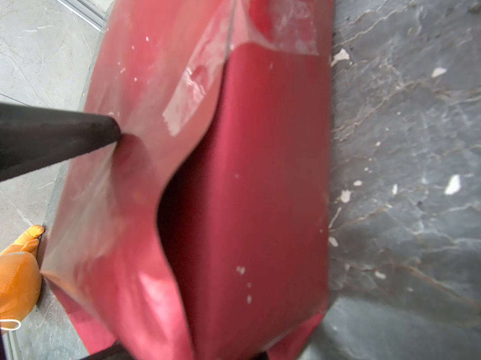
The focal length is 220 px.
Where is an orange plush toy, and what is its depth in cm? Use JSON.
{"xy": [11, 270], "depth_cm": 33.8}
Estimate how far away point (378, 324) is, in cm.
8.7
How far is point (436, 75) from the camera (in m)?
0.093
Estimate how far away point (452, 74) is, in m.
0.089
